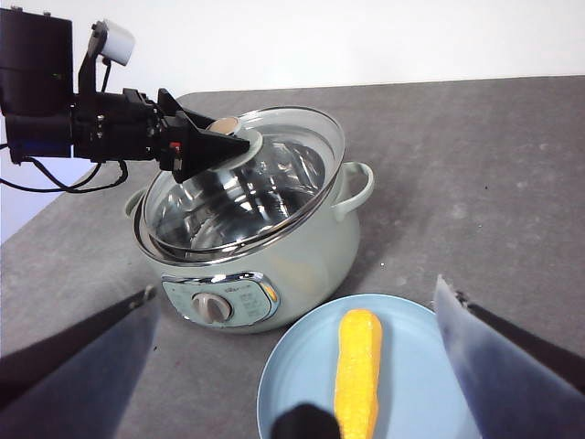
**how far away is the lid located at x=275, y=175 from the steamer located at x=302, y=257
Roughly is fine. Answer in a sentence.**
I'd say 0.19 m.

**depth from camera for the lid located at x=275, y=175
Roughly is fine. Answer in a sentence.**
That's 0.56 m.

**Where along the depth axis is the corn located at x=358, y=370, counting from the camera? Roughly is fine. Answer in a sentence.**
It's roughly 0.36 m from the lens.

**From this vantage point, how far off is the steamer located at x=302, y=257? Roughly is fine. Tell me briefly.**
About 0.40 m.

